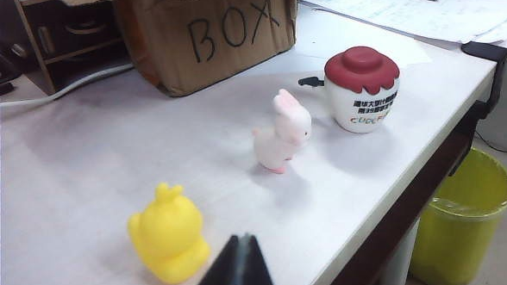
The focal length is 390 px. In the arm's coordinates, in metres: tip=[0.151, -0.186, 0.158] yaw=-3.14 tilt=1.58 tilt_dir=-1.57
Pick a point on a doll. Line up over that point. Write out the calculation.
Doll: at (283, 134)
Going straight down, the gripper lands: below the image
Error right in the image ≈ 0.001 m
Error up in the image ≈ 0.180 m
Image right, in the arm's axes = (cos(yaw), sin(yaw)) = (cos(-3.14), sin(-3.14)) = (-1.000, -0.002)
Image up, in the arm's axes = (-sin(yaw), cos(yaw)) = (0.002, -1.000)
Move = error right * image right + error up * image up = 0.001 * (-1.000, -0.002) + 0.180 * (0.002, -1.000) = (-0.001, -0.180) m
New position = tip + move = (0.151, -0.186) + (-0.001, -0.180) = (0.150, -0.366) m
Length of the move = sqrt((-0.001)^2 + (-0.180)^2) = 0.180 m
Lined up to begin with (within 0.02 m)? 0.180 >= 0.02, so no
